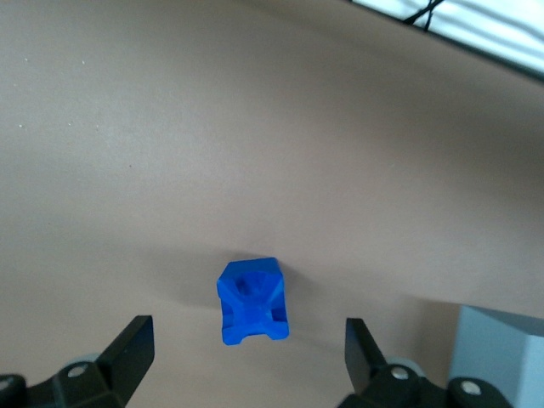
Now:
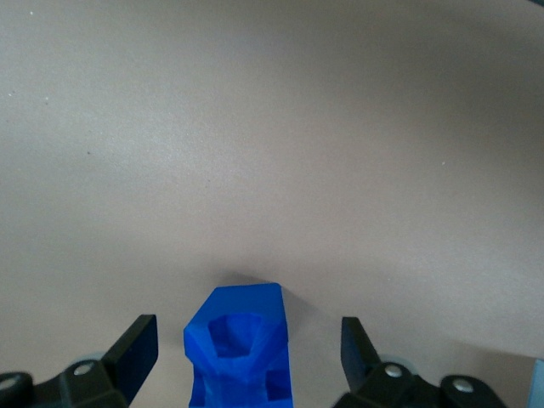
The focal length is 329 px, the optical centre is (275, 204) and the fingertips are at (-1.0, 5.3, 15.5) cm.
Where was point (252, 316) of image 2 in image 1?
[260, 273]
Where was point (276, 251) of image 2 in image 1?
[273, 234]
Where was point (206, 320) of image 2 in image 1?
[230, 276]
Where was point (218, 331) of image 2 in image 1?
[238, 281]
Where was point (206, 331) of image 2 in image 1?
[231, 281]
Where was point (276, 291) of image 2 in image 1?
[274, 261]
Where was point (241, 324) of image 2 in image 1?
[253, 277]
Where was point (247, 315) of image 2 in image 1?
[257, 273]
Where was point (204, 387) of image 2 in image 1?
[232, 314]
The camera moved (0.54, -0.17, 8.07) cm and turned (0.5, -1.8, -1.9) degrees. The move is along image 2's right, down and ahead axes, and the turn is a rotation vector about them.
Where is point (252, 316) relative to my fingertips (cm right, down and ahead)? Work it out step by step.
Match in image 1: (260, 273)
Lens distortion: small
With the camera's turn undone = (260, 273) rotated by (-0.5, 1.8, 1.9) degrees = (268, 276)
Parallax in y = 276 − 316 = -40 px
Pixels from centre = 276 − 204 = 72 px
Depth = (focal length × move down − pixels from centre × move ahead) ÷ parallax = (329 × (-0.17) − 72 × 8.07) ÷ (-40) = (-55.93 − 581.04) ÷ (-40) = -636.97 ÷ (-40) = 15.9 cm
Right of the camera = (x − centre x) × depth ÷ focal length = (252 − 275) × 15.9 ÷ 329 = -1.1 cm
Down from the camera = (y − centre y) × depth ÷ focal length = (316 − 204) × 15.9 ÷ 329 = 5.4 cm
From the fingertips = (right, down, depth) − fingertips = (-1.1, 5.4, 15.9) − (-1.0, 5.3, 15.5) = (-0.1, 0.1, 0.4) cm
Would closing now pinch that exact spot? yes
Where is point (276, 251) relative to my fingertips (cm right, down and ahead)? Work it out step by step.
Match in image 1: (273, 234)
Lens distortion: small
With the camera's turn undone = (273, 234) rotated by (-0.5, 1.8, 1.9) degrees = (282, 237)
Parallax in y = 237 − 251 = -14 px
Pixels from centre = 237 − 204 = 33 px
Depth = (focal length × move down − pixels from centre × move ahead) ÷ parallax = (329 × (-0.17) − 33 × 8.07) ÷ (-14) = (-55.93 − 266.31) ÷ (-14) = -322.24 ÷ (-14) = 23.0 cm
Right of the camera = (x − centre x) × depth ÷ focal length = (276 − 275) × 23.0 ÷ 329 = 0.1 cm
Down from the camera = (y − centre y) × depth ÷ focal length = (251 − 204) × 23.0 ÷ 329 = 3.3 cm
From the fingertips = (right, down, depth) − fingertips = (0.1, 3.3, 23.0) − (-1.0, 5.3, 15.5) = (1.1, -2.0, 7.5) cm
Would closing now pinch that exact spot? no
